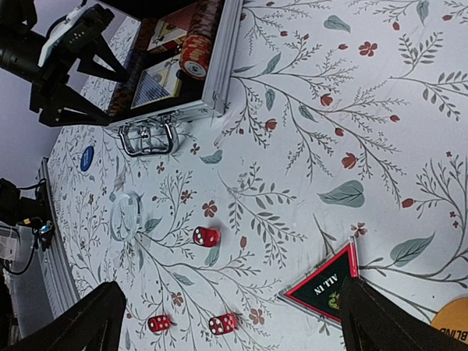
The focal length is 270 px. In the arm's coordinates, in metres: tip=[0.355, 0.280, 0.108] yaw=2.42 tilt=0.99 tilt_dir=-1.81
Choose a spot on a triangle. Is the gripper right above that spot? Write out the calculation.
Triangle: pixel (316, 294)
Going straight down, the gripper lands at: (310, 280)
Error right in the image ≈ 0.004 m
Error up in the image ≈ -0.010 m
Image right, in the arm's axes = (cos(yaw), sin(yaw)) = (cos(2.42), sin(2.42)) = (-0.751, 0.661)
Image up, in the arm's axes = (-sin(yaw), cos(yaw)) = (-0.661, -0.751)
Move = error right × image right + error up × image up = 0.004 × (-0.751, 0.661) + (-0.010) × (-0.661, -0.751) = (0.004, 0.010) m
Goal = tip + move = (0.355, 0.280) + (0.004, 0.010) = (0.359, 0.290) m
Length of the move = √(0.004² + 0.010²) = 0.011 m
Lined up (within 0.02 m)? 0.011 < 0.02, so yes
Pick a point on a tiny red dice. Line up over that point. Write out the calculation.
Tiny red dice: pixel (222, 324)
Going straight down, the gripper lands at: (310, 280)
Error right in the image ≈ -0.071 m
Error up in the image ≈ -0.034 m
Image right, in the arm's axes = (cos(yaw), sin(yaw)) = (cos(2.42), sin(2.42)) = (-0.751, 0.661)
Image up, in the arm's axes = (-sin(yaw), cos(yaw)) = (-0.661, -0.751)
Move = error right × image right + error up × image up = -0.071 × (-0.751, 0.661) + (-0.034) × (-0.661, -0.751) = (0.076, -0.021) m
Goal = tip + move = (0.355, 0.280) + (0.076, -0.021) = (0.431, 0.259) m
Length of the move = √(0.076² + (-0.021)²) = 0.079 m
Lined up to begin with (within 0.02 m)? 0.079 ≥ 0.02, so no
